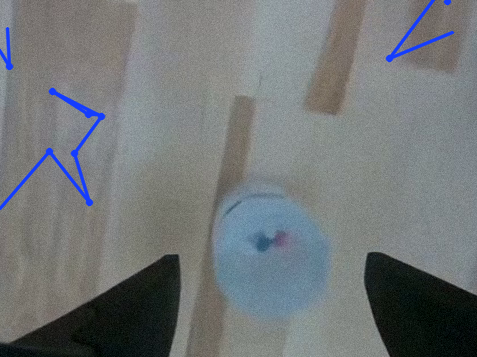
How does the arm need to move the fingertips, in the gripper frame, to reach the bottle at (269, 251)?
0.002 m left, 0.010 m up, 0.007 m back
